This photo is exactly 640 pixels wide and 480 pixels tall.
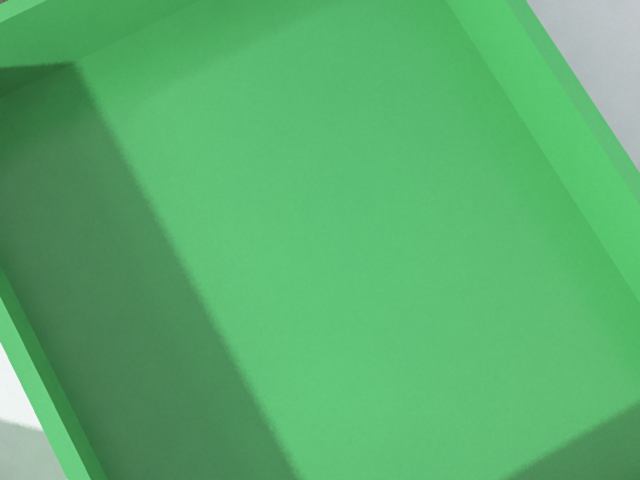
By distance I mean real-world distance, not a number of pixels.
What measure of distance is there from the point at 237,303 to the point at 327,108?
78 millimetres

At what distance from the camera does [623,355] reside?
1.419 feet

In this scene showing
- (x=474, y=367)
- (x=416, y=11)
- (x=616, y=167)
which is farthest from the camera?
(x=416, y=11)

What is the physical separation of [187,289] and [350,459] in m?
0.080

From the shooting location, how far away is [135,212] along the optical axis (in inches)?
17.56

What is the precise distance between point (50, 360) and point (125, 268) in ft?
0.132

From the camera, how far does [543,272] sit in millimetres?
441

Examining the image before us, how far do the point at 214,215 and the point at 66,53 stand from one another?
3.11 inches

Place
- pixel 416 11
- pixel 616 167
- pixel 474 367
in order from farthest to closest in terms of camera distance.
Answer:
pixel 416 11
pixel 474 367
pixel 616 167

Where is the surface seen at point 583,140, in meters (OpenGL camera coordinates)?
(0.085, 0.032, -0.413)

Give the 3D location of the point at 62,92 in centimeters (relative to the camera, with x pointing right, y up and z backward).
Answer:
(-9.3, 5.3, -45.9)

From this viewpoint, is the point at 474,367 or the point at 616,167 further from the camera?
the point at 474,367

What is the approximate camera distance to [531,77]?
42.9 centimetres

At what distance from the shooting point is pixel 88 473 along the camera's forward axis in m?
0.374

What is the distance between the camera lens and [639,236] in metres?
0.409

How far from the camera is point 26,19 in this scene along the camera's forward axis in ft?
1.378

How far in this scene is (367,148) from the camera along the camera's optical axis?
0.453 m

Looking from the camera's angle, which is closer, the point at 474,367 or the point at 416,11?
the point at 474,367

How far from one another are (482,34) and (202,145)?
0.107 m

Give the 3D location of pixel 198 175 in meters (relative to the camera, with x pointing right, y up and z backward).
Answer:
(-0.043, 0.023, -0.450)

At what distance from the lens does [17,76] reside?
1.478 feet

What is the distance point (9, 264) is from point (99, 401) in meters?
0.058
